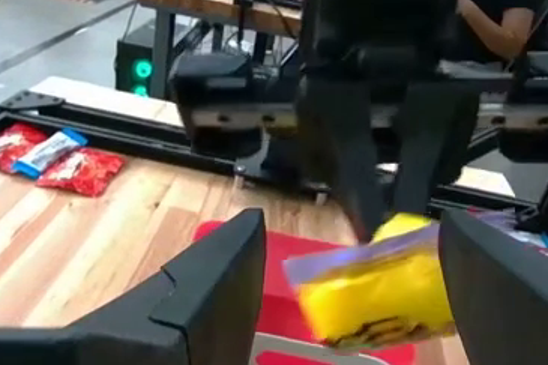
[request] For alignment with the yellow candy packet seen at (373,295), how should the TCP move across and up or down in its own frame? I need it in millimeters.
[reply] 7 millimeters to the right, then 33 millimeters down
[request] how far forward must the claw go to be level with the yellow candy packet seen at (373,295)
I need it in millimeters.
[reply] approx. 22 millimeters
